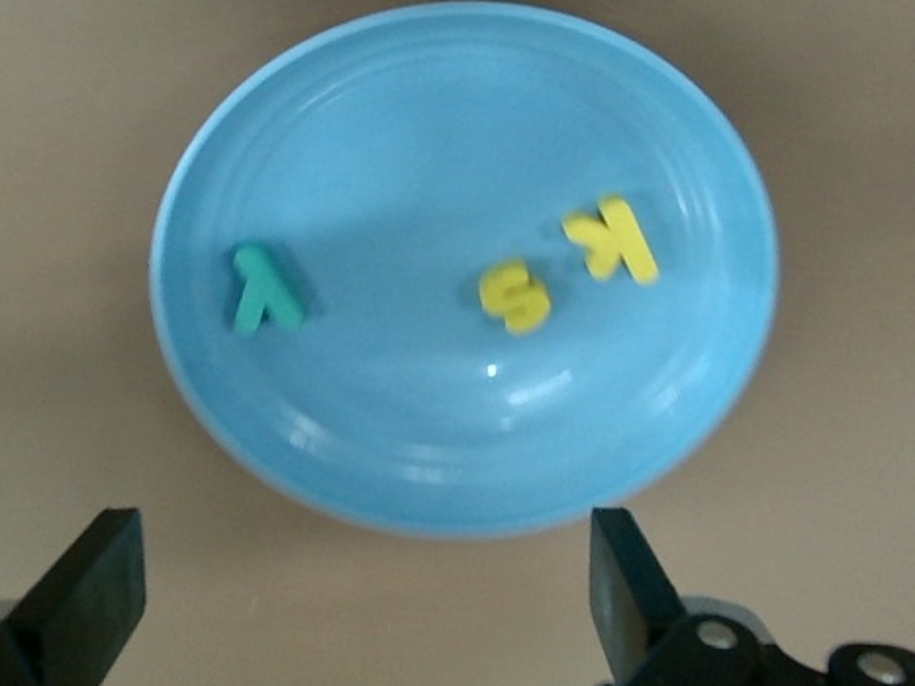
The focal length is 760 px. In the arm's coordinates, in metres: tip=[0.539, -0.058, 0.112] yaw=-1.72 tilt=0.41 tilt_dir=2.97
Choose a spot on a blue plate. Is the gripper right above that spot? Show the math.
Blue plate: pixel (430, 132)
Spot straight below the gripper: (388, 270)
Offset right in the picture ≈ 0.015 m
Offset up in the picture ≈ 0.049 m
Picture right, in the arm's axes = (cos(yaw), sin(yaw)) = (cos(-1.72), sin(-1.72)) = (-0.149, -0.989)
Picture up, in the arm's axes = (-sin(yaw), cos(yaw)) = (0.989, -0.149)
Move = offset right × picture right + offset up × picture up = 0.015 × (-0.149, -0.989) + 0.049 × (0.989, -0.149) = (0.046, -0.022) m
New position = tip + move = (0.539, -0.058) + (0.046, -0.022) = (0.585, -0.080) m
Distance to move = √(0.046² + (-0.022)²) = 0.051 m
Lined up (within 0.02 m)? 0.051 ≥ 0.02, so no
